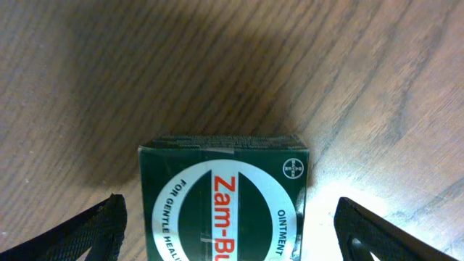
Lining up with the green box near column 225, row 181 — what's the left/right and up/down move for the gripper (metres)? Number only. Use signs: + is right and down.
-0.002, -0.017
